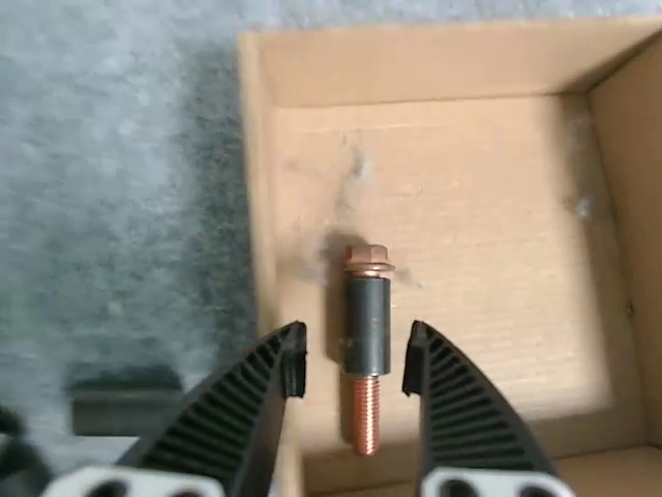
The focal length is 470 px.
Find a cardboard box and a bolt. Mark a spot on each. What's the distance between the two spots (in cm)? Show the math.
Cardboard box: at (490, 150), depth ≈ 19.7 cm
Bolt: at (368, 266), depth ≈ 16.8 cm
Offset across the image ≈ 7.1 cm
Depth offset = 19.7 - 16.8 = 2.9 cm
Total distance = √(offset across the image² + depth offset²) = √(7.1² + 2.9²) = 7.7 cm
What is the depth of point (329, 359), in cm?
17.7
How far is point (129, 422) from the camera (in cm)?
15.5
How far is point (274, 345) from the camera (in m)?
0.114
